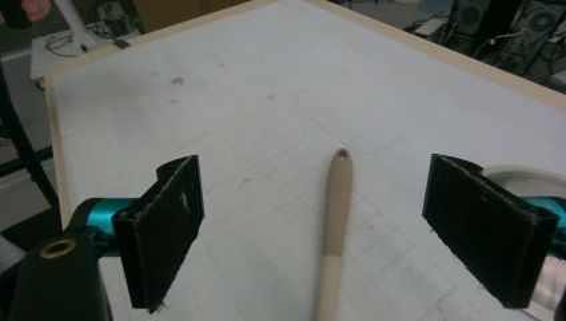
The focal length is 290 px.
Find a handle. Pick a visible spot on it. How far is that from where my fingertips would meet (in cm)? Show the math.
Where the fingertips would meet: pixel (305, 177), depth ≈ 11.2 cm
Handle: pixel (338, 183), depth ≈ 26.9 cm
Forward = object depth - fingertip depth = 26.9 - 11.2 = 15.7 cm
Right of the fingertips ≈ 4.2 cm
Down from the fingertips ≈ 1.6 cm
Total distance = √(forward² + right² + down²) = √(15.7² + 4.2² + 1.6²) = 16.3 cm
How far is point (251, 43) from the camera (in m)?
0.51
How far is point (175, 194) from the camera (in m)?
0.08
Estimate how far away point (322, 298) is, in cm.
21.4
